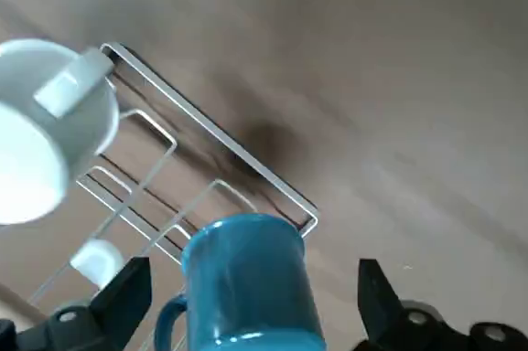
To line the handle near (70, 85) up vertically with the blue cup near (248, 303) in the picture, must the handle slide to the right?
yes

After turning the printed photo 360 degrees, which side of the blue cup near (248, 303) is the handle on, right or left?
left

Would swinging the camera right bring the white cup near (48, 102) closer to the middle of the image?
no

